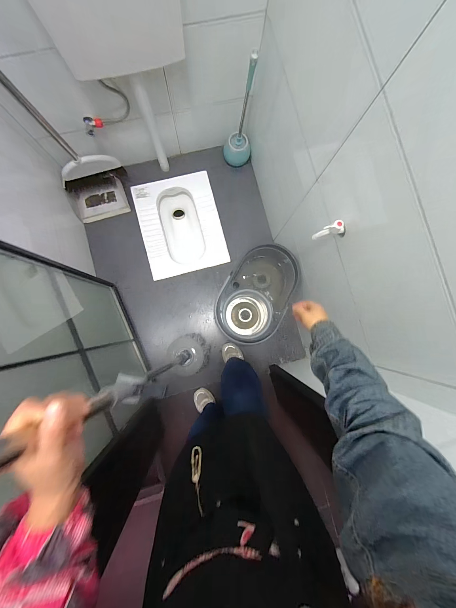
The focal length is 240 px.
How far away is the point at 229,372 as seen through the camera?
105.5 centimetres

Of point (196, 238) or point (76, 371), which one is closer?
point (76, 371)

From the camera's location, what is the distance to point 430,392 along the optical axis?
0.565 m

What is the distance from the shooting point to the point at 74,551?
0.785 feet

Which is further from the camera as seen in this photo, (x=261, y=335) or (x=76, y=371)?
(x=261, y=335)

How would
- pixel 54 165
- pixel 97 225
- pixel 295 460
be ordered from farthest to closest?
pixel 97 225
pixel 54 165
pixel 295 460

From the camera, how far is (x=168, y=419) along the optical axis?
3.964 feet

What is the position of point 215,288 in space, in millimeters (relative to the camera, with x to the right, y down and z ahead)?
(-71, -87, 1344)

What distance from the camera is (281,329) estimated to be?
53.02 inches

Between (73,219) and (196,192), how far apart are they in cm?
66.5

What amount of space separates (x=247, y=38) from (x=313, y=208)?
3.274 feet

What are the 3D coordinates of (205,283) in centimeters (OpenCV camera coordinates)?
(-12.3, -11.0, 131.4)

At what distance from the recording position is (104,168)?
1.169 m

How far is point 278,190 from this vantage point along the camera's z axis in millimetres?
1327

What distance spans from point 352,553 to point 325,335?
0.964 ft

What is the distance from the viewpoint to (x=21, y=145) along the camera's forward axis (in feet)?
3.167

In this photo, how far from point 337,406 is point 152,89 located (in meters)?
1.229

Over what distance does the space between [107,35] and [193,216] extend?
77.5 cm

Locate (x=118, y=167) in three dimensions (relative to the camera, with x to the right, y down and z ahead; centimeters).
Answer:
(-54.8, -68.0, 120.9)

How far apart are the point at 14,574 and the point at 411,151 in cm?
76.7

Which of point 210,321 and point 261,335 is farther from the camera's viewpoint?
point 210,321

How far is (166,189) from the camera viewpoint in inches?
54.45

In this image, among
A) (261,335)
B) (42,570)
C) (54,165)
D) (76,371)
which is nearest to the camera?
(42,570)
